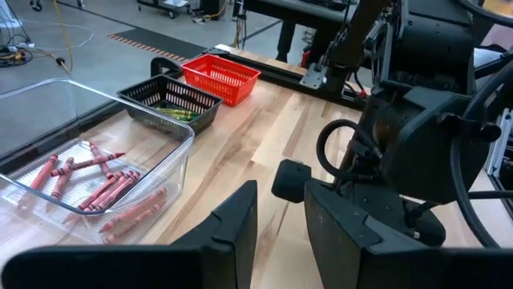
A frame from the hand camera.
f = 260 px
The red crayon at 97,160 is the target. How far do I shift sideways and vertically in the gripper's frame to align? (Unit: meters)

left: 0.247 m and down: 0.093 m

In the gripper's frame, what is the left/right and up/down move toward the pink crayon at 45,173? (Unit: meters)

left: 0.298 m and down: 0.097 m

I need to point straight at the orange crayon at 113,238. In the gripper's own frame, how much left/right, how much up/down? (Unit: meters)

left: 0.181 m and down: 0.147 m

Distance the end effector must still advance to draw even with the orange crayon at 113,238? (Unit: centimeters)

15.0 cm

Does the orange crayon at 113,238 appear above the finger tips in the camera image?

no

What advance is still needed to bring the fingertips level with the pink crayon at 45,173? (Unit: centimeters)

21.5 cm

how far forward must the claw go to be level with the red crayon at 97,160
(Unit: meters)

0.250 m

